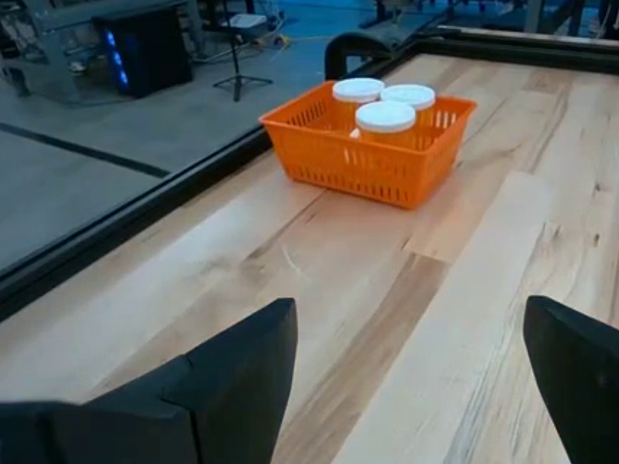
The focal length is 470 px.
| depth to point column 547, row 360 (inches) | 3 |
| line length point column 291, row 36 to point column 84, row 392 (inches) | 158 |
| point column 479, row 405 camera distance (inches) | 8 |
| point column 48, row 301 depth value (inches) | 13 |
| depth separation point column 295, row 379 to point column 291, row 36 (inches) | 144 |
